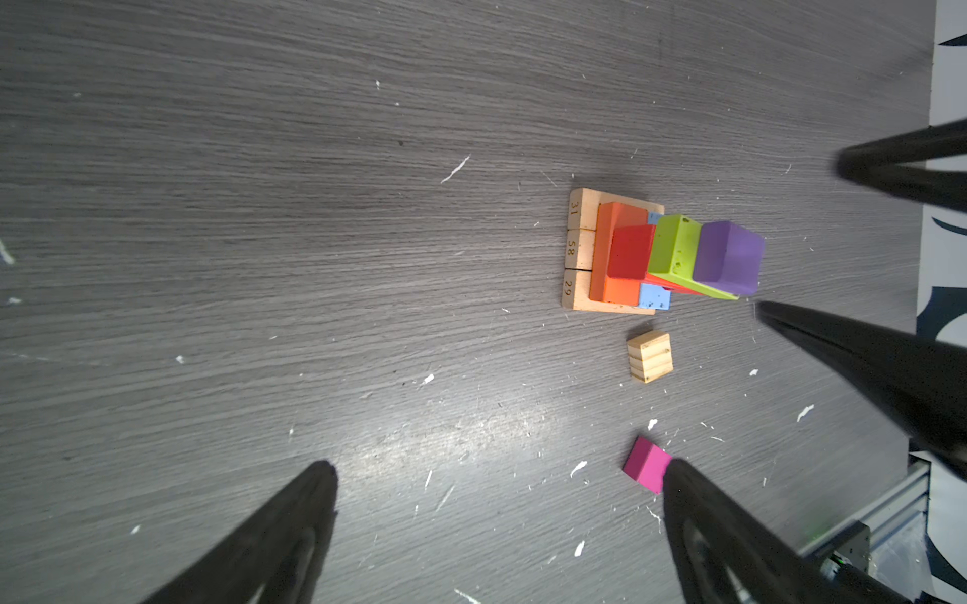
A gripper starting at the camera moves straight at a fixed speed. Which of the lime-green block at (676, 231) or the end block at (646, 464) takes less time to reach? the lime-green block
Is the statement 'the orange block at (612, 290) is to the left of the gripper, as the camera sees it' false or true? false
Scanning this photo from top to bottom, which do you reach first, the end block at (646, 464) or the orange block at (612, 290)? the orange block
Coming at the purple cube at (730, 246) from the side opposite the gripper: is that from the right or left in the image? right
Swinging the camera right or left: which one points it more at the purple cube at (730, 246)? right
Would tapping the end block at (646, 464) from the left move it closer to the middle of the image? no
